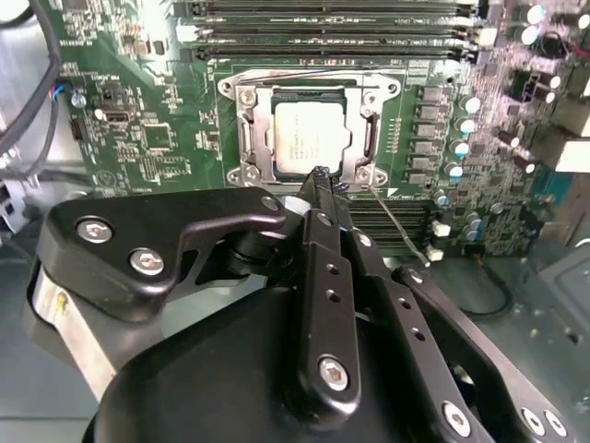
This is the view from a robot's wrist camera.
Operator: Checking: how far is the spot at x=65, y=129 from my camera right now?
Robot: 23.5 cm
Operator: between the thin metal lever seen at x=408, y=243 and the spot at x=64, y=19 which is further from camera
Robot: the thin metal lever seen at x=408, y=243
Operator: How far away from the viewer does the cpu seen at x=312, y=138 sit?
Robot: 21.4 cm
Operator: How far does the camera sit from the metal-framed socket seen at x=246, y=129?
Robot: 21.4 cm
Operator: Along the viewing direction, how far away is the spot at x=558, y=296?
Robot: 19.8 cm
